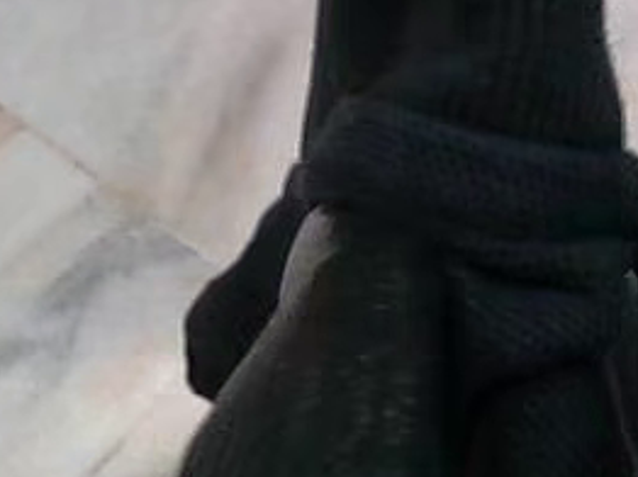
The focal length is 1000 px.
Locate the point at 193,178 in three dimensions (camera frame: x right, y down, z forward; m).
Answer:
(-0.121, -0.060, 1.013)

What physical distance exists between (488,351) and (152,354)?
0.895 meters

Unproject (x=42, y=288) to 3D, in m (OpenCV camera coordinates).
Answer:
(-0.257, 0.046, 0.997)

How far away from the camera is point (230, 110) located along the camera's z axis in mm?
1036

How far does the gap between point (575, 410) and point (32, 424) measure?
0.924 metres

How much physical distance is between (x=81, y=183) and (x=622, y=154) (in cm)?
98.9

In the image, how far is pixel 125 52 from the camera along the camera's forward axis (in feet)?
3.554

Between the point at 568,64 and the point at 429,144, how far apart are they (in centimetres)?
1.3

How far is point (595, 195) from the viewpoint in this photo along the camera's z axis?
7.5cm

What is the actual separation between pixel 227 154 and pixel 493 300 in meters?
0.951

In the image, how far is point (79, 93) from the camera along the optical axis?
3.515ft

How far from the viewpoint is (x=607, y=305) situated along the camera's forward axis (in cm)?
7.8

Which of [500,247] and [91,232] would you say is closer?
[500,247]

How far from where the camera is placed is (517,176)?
7.4 centimetres

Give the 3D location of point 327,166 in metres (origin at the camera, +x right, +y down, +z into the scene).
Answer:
(0.001, -0.006, 0.083)

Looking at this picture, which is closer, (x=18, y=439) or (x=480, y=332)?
(x=480, y=332)

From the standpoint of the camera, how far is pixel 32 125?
106.6 centimetres

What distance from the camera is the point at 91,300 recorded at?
3.224ft

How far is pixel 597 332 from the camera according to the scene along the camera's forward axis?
0.078m

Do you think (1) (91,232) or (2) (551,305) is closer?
(2) (551,305)
